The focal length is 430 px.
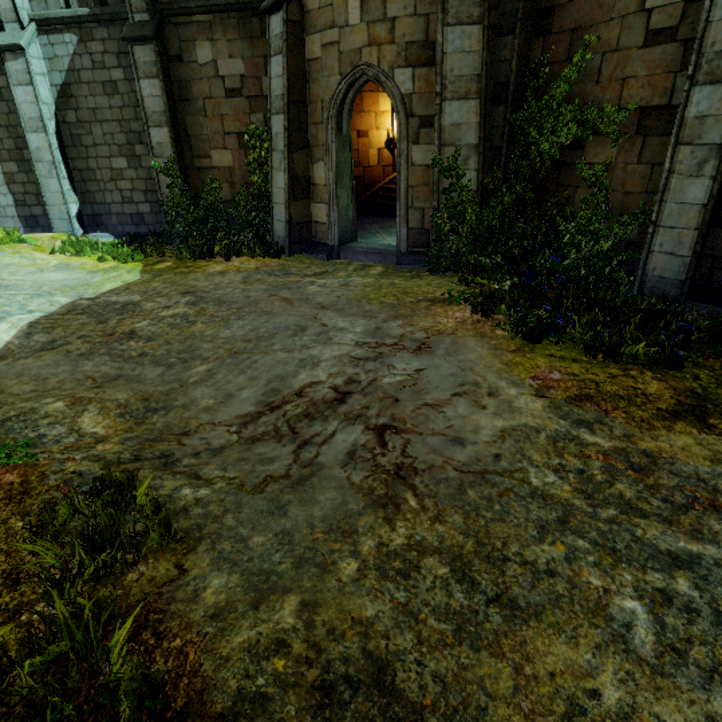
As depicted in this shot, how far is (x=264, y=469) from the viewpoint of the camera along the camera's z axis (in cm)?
359

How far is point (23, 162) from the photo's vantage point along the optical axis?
507 inches

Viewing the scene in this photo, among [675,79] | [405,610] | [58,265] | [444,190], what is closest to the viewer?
[405,610]

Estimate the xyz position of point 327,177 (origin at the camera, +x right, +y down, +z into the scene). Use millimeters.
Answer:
(-766, -4292, 9771)

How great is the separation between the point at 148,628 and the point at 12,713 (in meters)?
0.53

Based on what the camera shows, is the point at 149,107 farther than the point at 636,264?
Yes

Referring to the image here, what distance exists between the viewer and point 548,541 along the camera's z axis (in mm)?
2954

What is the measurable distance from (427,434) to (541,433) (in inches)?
41.5

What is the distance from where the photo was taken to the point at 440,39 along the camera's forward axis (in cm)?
726

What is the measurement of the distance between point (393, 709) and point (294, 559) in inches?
37.6

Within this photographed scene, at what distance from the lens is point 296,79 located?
9.33 m

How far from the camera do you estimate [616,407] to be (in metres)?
4.21

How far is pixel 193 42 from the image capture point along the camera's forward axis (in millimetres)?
10912

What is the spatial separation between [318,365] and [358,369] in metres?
0.53

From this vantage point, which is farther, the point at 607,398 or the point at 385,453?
the point at 607,398

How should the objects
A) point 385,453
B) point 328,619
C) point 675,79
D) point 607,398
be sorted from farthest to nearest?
1. point 675,79
2. point 607,398
3. point 385,453
4. point 328,619

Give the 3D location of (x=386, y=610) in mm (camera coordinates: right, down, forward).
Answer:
(149, 1388, 2493)

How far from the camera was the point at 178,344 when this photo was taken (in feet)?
20.3

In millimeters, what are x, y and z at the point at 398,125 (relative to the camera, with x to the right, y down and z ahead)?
(781, -4869, 8509)

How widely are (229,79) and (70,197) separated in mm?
5945

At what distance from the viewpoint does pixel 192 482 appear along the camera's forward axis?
3384 millimetres

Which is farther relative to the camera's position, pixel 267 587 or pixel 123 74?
pixel 123 74

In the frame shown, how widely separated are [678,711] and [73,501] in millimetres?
3734
